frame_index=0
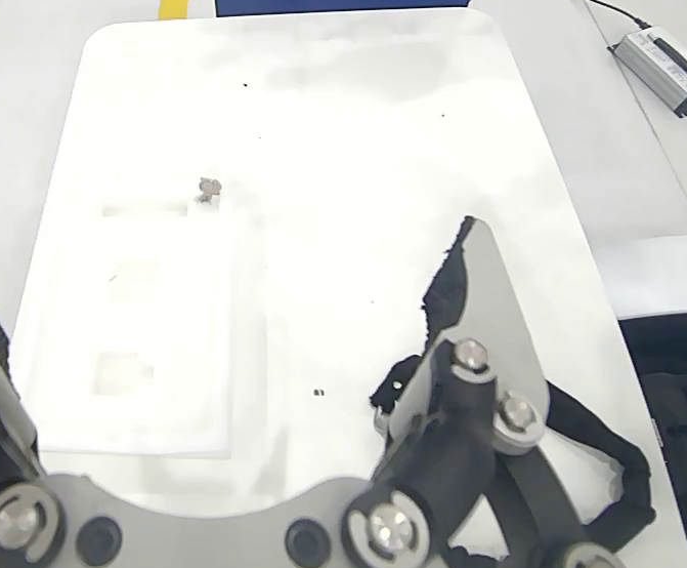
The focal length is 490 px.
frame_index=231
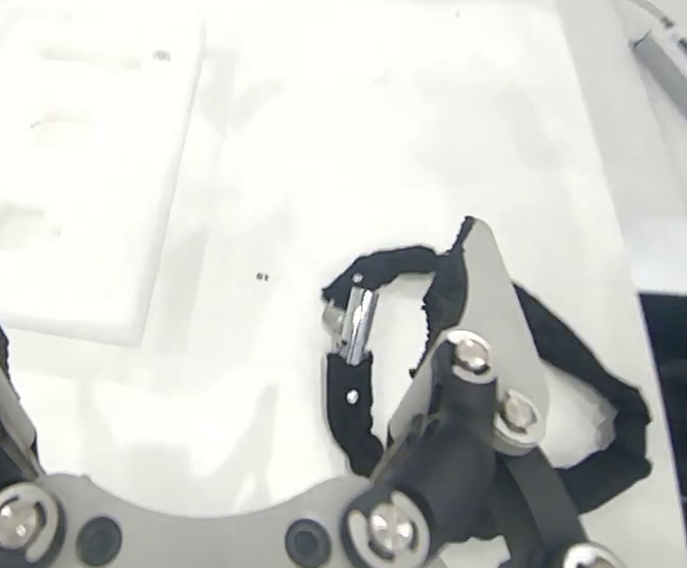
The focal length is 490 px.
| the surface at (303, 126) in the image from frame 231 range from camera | 43.3 cm |
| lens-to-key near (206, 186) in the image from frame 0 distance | 49.9 cm |
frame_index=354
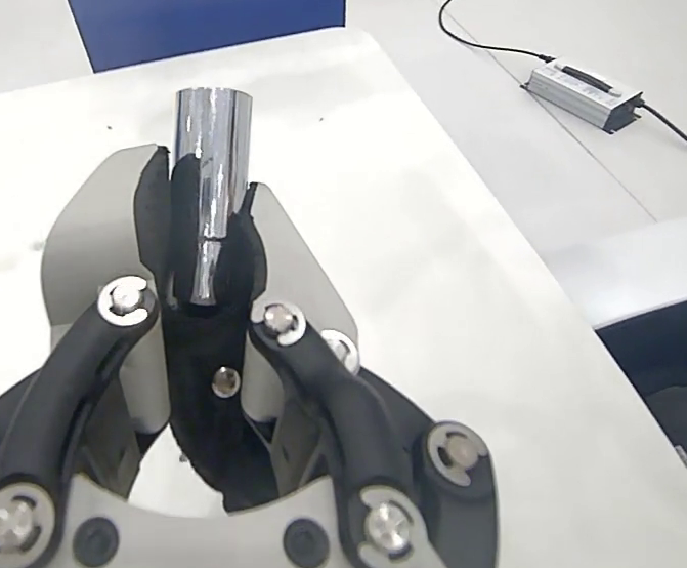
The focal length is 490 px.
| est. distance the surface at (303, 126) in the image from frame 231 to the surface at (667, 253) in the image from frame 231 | 62.1 cm |
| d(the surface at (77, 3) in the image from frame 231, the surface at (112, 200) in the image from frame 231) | 26.6 cm |
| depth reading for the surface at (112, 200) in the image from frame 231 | 33.1 cm |
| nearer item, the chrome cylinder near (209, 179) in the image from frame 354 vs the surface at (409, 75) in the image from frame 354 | the chrome cylinder near (209, 179) in the image from frame 354 |
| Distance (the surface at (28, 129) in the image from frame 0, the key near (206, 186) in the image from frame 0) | 108.5 cm |
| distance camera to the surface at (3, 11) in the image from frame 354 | 192.9 cm |
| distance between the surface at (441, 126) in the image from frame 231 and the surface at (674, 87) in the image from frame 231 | 130.8 cm |
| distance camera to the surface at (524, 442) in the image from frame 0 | 8.8 cm |
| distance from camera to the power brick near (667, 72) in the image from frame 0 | 147.4 cm |
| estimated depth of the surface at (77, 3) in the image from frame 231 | 42.1 cm |
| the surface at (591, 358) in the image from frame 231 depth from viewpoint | 39.4 cm |
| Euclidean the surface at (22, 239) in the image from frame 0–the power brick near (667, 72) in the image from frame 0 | 179.4 cm |
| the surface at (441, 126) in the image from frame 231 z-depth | 46.8 cm |
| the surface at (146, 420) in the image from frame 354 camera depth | 9.3 cm |
